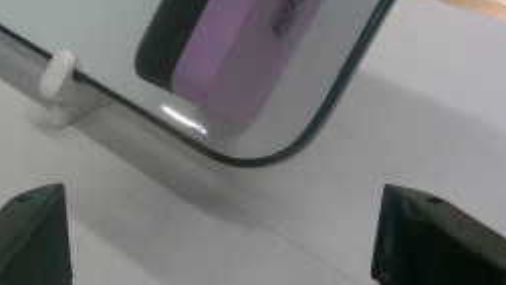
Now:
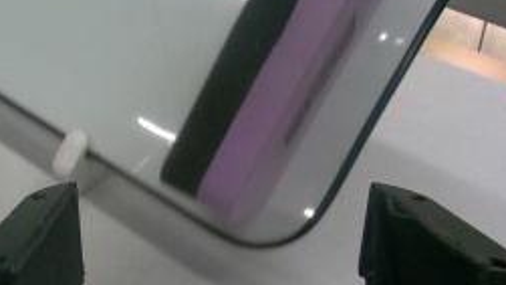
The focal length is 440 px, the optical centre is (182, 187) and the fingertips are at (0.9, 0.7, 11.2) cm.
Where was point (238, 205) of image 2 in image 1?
[217, 97]
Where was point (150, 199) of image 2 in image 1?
[142, 129]
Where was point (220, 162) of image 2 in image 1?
[196, 43]
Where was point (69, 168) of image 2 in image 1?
[56, 88]
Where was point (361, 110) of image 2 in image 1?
[355, 26]
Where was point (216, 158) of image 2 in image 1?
[191, 38]
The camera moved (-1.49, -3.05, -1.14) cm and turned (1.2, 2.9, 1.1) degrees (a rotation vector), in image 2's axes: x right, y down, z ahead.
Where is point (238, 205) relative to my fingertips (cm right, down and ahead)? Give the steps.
Match in image 1: (217, 97)
Lens distortion: small
Corrected for the turn = (217, 97) rotated by (-1.2, -2.9, -1.1) degrees = (193, 106)
Parallax in y = 106 - 205 = -99 px
Pixels from centre = 106 - 187 = -81 px
Depth = (focal length × move down - pixels from centre × move ahead) / parallax = (440 × (-3.05) - (-81) × (-1.14)) / (-99) = (-1342 - 92.34) / (-99) = -1434.34 / (-99) = 14.5 cm
Right of the camera = (x - centre x) × depth / focal length = (238 - 182) × 14.5 / 440 = 1.8 cm
Down from the camera = (y - centre y) × depth / focal length = (205 - 187) × 14.5 / 440 = 0.6 cm
From the fingertips = (right, down, depth) - fingertips = (1.8, 0.6, 14.5) - (0.9, 0.7, 11.2) = (0.9, -0.1, 3.3) cm
Between the fingers? no
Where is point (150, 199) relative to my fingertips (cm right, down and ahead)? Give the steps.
Match in image 1: (142, 129)
Lens distortion: small
Corrected for the turn = (142, 129) rotated by (-1.2, -2.9, -1.1) degrees = (119, 139)
Parallax in y = 139 - 199 = -60 px
Pixels from centre = 139 - 187 = -48 px
Depth = (focal length × move down - pixels from centre × move ahead) / parallax = (440 × (-3.05) - (-48) × (-1.14)) / (-60) = (-1342 - 54.72) / (-60) = -1396.72 / (-60) = 23.3 cm
Right of the camera = (x - centre x) × depth / focal length = (150 - 182) × 23.3 / 440 = -1.7 cm
Down from the camera = (y - centre y) × depth / focal length = (199 - 187) × 23.3 / 440 = 0.6 cm
From the fingertips = (right, down, depth) - fingertips = (-1.7, 0.6, 23.3) - (0.9, 0.7, 11.2) = (-2.6, -0.1, 12.1) cm
Between the fingers? no
